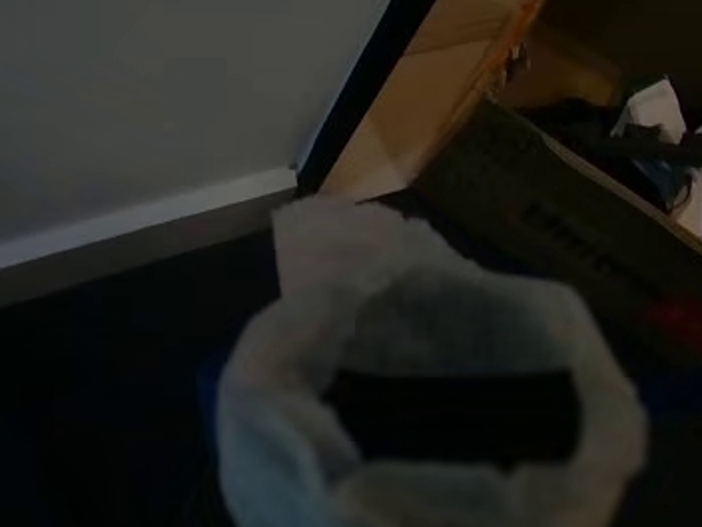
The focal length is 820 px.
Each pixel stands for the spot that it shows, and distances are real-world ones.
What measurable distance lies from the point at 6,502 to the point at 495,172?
0.46 m

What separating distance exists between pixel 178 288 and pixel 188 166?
13.9 centimetres

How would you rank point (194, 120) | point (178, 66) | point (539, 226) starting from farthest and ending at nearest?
point (539, 226), point (194, 120), point (178, 66)

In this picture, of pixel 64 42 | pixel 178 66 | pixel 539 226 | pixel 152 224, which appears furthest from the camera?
pixel 539 226

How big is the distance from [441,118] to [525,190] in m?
0.16

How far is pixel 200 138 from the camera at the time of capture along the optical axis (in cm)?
53.1

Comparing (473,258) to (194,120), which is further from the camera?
(473,258)

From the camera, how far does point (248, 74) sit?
478 mm

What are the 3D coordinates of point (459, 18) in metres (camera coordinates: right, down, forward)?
(0.115, -0.261, 0.883)

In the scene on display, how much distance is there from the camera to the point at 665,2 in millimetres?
802

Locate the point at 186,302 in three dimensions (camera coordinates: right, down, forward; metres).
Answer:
(-0.136, 0.032, 0.666)

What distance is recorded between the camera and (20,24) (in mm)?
346

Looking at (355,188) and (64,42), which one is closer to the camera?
(64,42)

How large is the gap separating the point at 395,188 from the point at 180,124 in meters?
0.31

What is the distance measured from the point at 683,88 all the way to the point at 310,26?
54.4 centimetres

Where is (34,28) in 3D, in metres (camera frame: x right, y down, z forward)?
(-0.140, -0.104, 0.353)

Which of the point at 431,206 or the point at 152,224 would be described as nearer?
the point at 152,224

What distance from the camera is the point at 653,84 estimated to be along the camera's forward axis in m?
0.81

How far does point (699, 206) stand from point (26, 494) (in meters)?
0.61

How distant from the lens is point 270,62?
1.562ft

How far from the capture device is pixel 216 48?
1.422 feet

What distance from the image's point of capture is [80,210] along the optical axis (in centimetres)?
55.7

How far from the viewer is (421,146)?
800 mm
